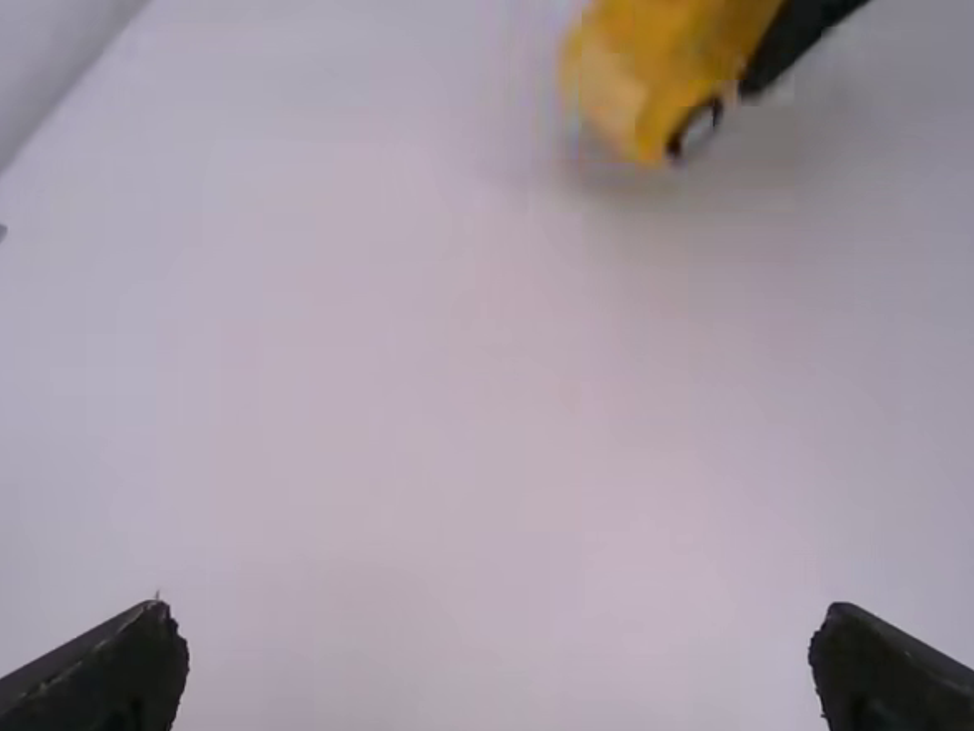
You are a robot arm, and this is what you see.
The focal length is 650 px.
Question: to reach the car at (654, 70) the gripper should move how much each direction in its frame
(Unit: metres) Answer in JSON. Use signs: + is right and down and forward.
Answer: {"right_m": 0.056, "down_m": -0.078, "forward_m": 0.178}

